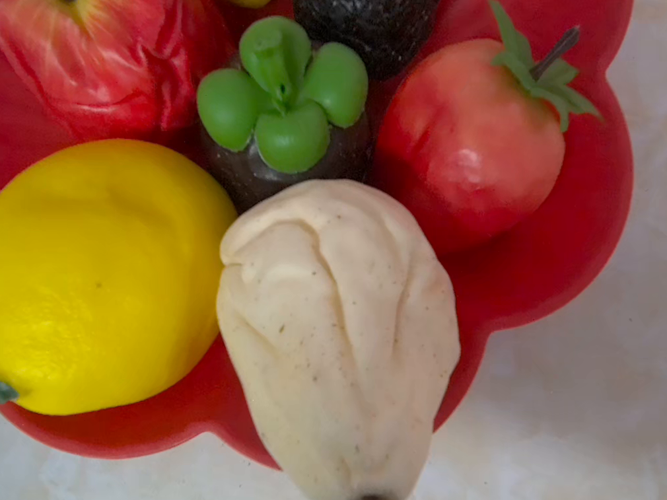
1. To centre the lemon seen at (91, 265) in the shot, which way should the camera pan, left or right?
Left.
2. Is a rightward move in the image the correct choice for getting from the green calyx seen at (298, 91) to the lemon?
No.
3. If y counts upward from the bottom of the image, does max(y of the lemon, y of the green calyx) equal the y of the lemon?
No.
